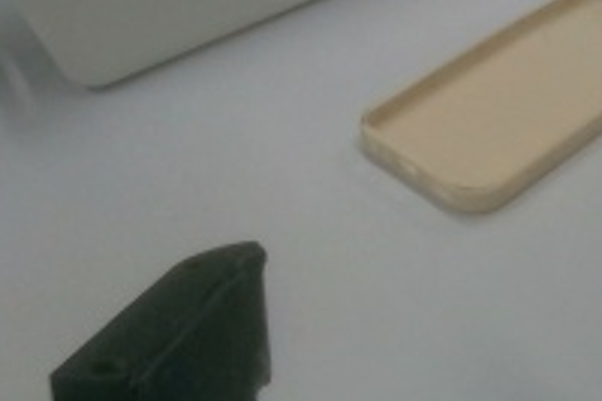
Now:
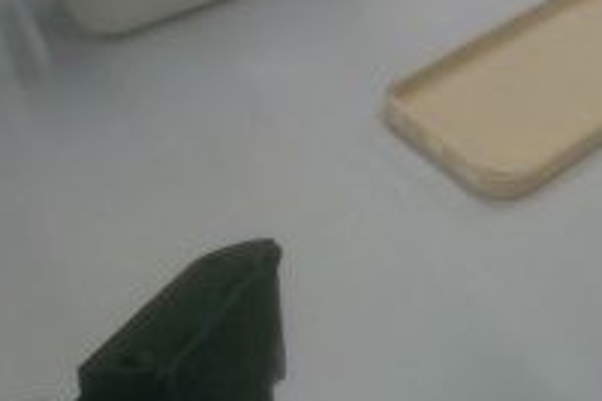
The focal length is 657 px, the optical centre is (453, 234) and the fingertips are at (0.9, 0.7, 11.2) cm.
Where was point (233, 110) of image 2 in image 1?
[214, 146]
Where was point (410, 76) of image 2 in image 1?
[382, 105]
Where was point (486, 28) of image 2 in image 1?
[453, 55]
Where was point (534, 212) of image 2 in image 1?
[509, 224]
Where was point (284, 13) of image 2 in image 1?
[261, 54]
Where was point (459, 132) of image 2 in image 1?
[432, 154]
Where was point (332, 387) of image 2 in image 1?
[320, 395]
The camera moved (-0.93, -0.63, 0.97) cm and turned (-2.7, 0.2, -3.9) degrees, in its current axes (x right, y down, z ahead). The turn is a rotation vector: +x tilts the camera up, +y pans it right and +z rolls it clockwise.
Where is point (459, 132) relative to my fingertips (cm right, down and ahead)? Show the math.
In image 1: (432, 154)
Lens distortion: small
Without the rotation = (432, 154) rotated by (2.7, -0.2, 3.9) degrees = (436, 121)
Parallax in x = 436 - 459 = -23 px
Pixels from centre = 436 - 453 = -17 px
Depth = (focal length · move right - pixels from centre · move ahead) / parallax = (657 · (-0.93) - (-17) · 0.97) / (-23) = (-611.01 - (-16.49)) / (-23) = -594.52 / (-23) = 25.8 cm
Right of the camera = (x - centre x) · depth / focal length = (459 - 453) · 25.8 / 657 = 0.2 cm
Down from the camera = (y - centre y) · depth / focal length = (132 - 234) · 25.8 / 657 = -4.0 cm
Offset = (right, down, depth) - fingertips = (0.2, -4.0, 25.8) - (0.9, 0.7, 11.2) = (-0.7, -4.7, 14.6) cm
Between the fingers? no
